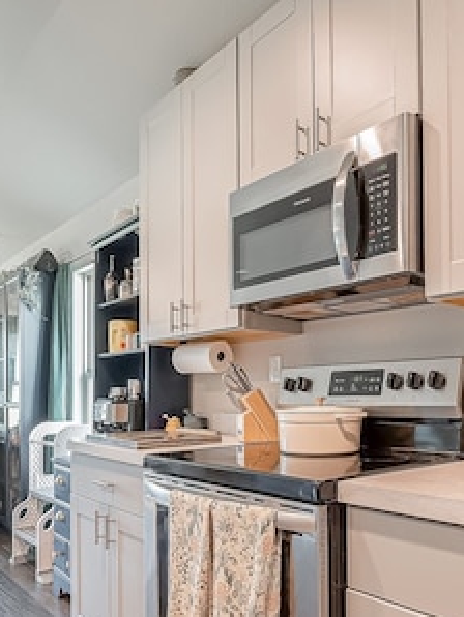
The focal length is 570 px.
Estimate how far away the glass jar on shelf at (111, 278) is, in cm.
302.5
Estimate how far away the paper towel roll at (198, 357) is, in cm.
243.0
